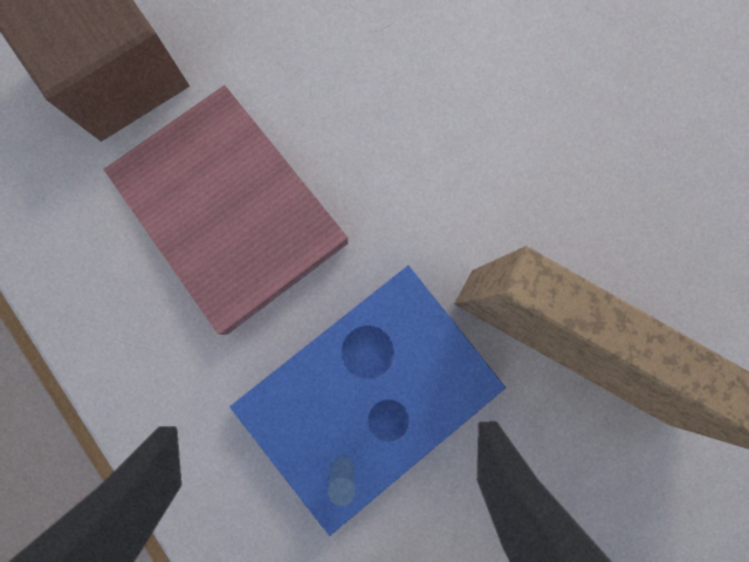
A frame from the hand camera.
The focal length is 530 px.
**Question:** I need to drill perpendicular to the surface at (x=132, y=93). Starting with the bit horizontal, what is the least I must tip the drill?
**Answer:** 0 deg

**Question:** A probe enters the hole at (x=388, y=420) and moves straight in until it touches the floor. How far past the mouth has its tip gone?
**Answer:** 0.7 cm

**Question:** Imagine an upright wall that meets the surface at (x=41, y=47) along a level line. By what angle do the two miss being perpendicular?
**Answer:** 0 deg

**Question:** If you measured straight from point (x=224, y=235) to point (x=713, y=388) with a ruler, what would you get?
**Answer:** 15.8 cm

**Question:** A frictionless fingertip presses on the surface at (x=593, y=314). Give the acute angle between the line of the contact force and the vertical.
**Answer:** 0 deg

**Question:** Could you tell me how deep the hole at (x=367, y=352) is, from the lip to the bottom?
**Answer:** 0.8 cm

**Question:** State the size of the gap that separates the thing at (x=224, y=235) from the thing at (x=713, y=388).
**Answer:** 4.6 cm

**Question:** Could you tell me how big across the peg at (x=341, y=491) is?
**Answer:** 0.8 cm

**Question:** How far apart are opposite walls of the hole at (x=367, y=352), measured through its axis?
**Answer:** 1.8 cm

